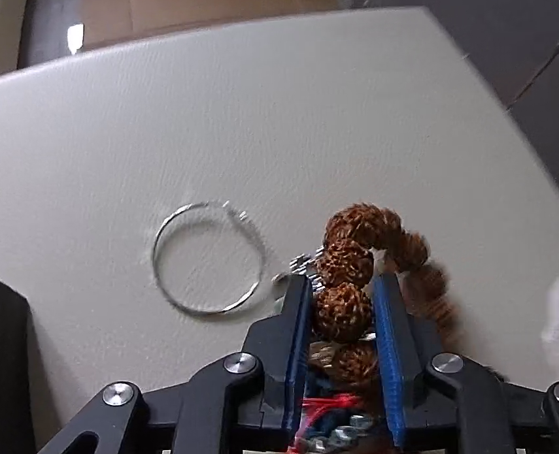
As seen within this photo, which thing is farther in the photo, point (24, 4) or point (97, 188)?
point (24, 4)

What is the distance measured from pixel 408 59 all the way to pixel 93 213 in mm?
216

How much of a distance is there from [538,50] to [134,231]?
0.63 metres

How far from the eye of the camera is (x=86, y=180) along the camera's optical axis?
0.597ft

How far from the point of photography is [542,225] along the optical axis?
0.21m

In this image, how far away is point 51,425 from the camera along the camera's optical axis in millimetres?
136

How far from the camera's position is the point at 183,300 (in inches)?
6.64

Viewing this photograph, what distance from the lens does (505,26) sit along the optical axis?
534mm

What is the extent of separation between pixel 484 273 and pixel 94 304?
190 millimetres

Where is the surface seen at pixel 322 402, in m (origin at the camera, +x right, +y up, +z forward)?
(0.014, -0.066, 0.140)

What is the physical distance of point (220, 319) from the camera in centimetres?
16.8

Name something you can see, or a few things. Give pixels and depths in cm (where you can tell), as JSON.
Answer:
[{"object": "brown beaded bracelet", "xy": [347, 303]}, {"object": "desk", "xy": [76, 185], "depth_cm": 18.0}]

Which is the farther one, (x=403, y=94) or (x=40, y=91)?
(x=403, y=94)

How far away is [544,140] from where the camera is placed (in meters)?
0.54

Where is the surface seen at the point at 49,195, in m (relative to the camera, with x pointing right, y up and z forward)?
(-0.114, 0.012, 0.175)

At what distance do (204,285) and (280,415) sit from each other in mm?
103

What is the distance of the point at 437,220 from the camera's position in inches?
7.89

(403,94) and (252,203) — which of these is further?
(403,94)
